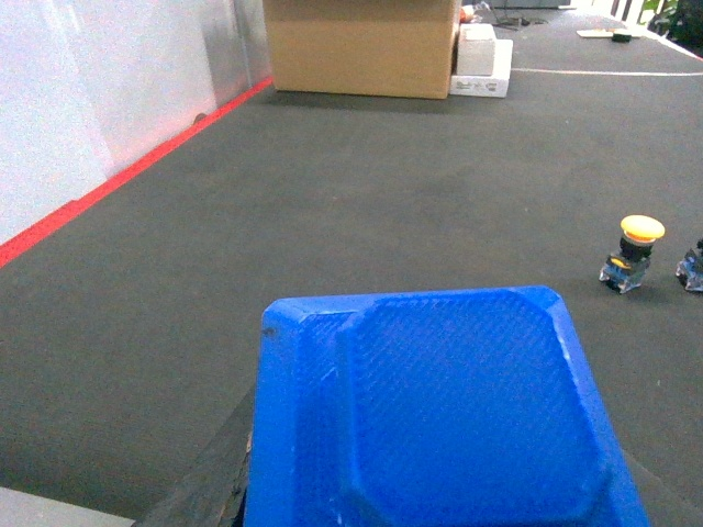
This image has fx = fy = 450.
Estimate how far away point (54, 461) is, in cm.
35.5
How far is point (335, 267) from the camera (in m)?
0.55
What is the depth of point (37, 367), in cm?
43.0
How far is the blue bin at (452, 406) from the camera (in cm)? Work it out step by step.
Physical size ≈ 4.9 cm
Edge pixels: (256, 406), (602, 406)
Size in pixels = 602 - 256 = 346 px
Depth = focal length × physical size / size in pixels = 450 × 4.9 / 346 = 6.4 cm
